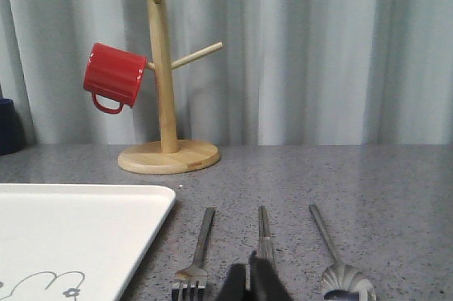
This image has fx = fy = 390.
Prompt: If arms enter from the left and right edges of the photo and the nearer arm always does the grasp, should the right arm take the silver spoon @ (348,294)?
Response: yes

Prompt: Suppose a gust pushed the silver spoon @ (348,294) leftward in the camera's view. Would that bring it nearer to the fork @ (190,280) side to side?
Response: yes

Prompt: If the slim utensil handle @ (209,212) were picked up and set down right beside the fork @ (190,280), would it have moved mostly toward the camera or away from the camera?
Response: toward the camera

